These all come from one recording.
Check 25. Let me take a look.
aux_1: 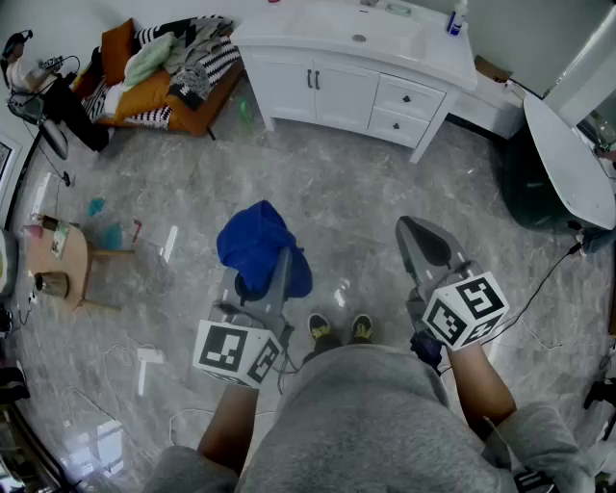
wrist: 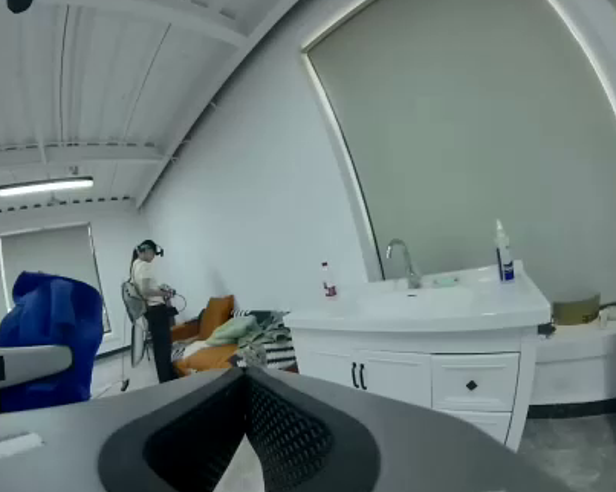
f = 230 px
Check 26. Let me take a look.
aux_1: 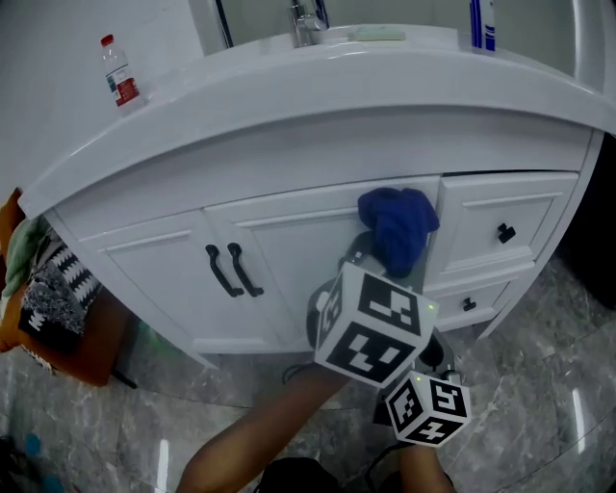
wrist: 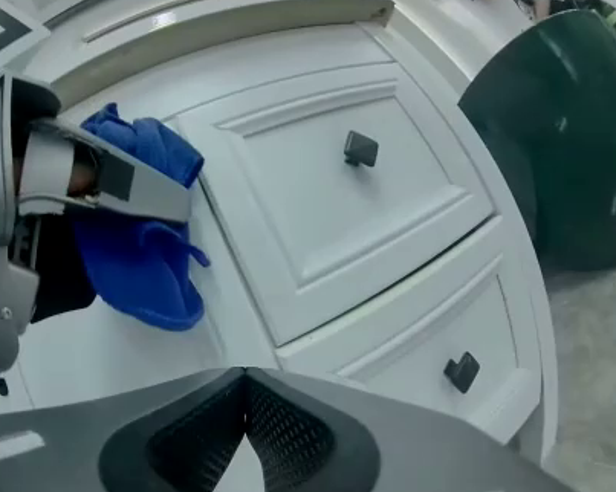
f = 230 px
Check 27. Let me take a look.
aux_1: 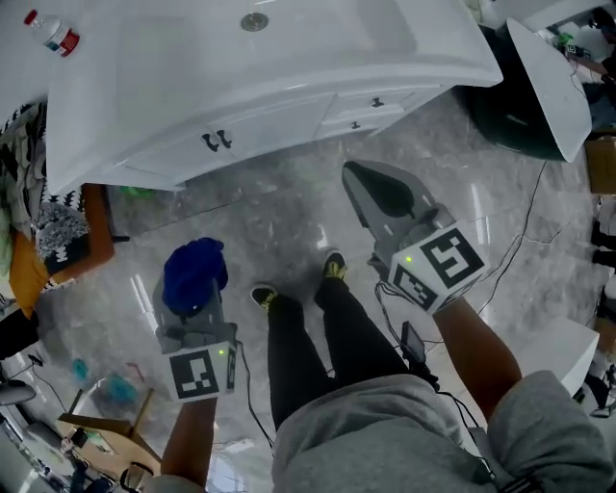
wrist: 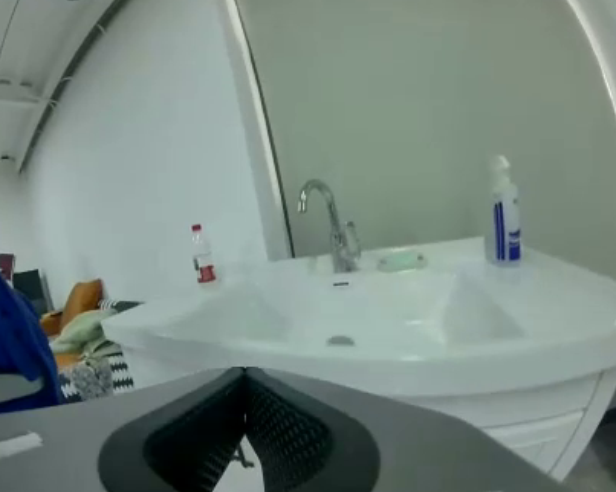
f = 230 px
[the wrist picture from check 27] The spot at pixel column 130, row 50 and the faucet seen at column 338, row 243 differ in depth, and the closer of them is the faucet seen at column 338, row 243.
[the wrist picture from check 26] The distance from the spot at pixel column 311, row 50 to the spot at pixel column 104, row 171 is 0.27 m.
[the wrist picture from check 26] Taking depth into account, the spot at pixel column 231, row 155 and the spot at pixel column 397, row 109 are 0.20 m apart.
